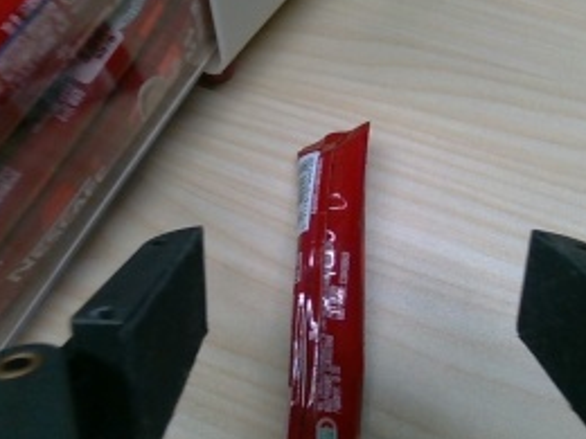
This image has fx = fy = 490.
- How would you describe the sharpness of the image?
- Somewhat soft and grainy.
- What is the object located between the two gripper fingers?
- It is a slender red stick packet with printed text.
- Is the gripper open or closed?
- The gripper is open, with its two fingers spread apart.
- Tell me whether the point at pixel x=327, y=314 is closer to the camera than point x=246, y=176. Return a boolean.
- true
